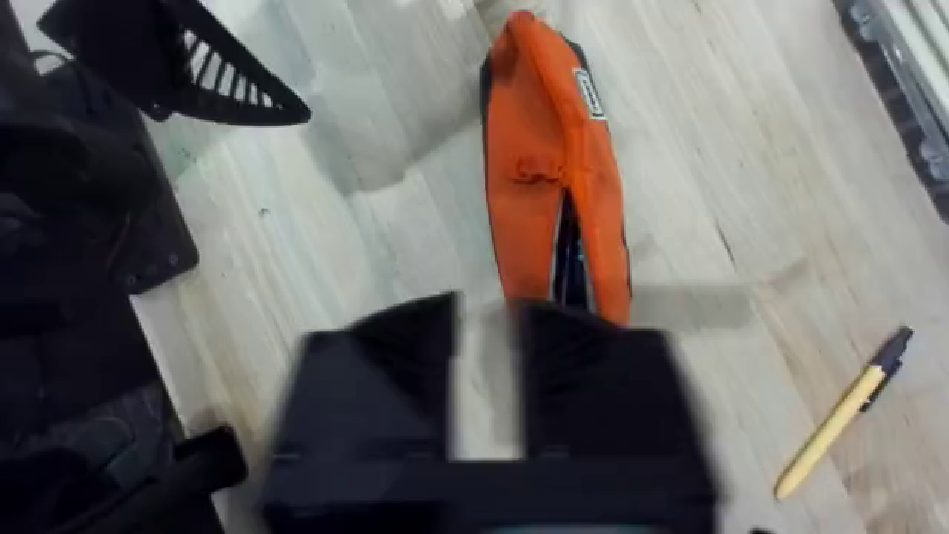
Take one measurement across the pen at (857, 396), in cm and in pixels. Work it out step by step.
Physical span ≈ 14.9 cm
Endpoints: (780, 498), (911, 328)
Span in pixels = √((911 - 780)² + (498 - 328)²) = 215 px
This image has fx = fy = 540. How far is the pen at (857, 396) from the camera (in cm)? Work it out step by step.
Depth = focal length × physical span / span in pixels = 540 × 14.9 / 215 = 37.4 cm
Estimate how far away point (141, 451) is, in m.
1.340
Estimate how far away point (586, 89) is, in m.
0.361
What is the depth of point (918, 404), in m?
0.377
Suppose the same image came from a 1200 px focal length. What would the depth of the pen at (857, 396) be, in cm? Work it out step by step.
Depth = focal length × physical span / span in pixels = 1200 × 14.9 / 215 = 83.2 cm
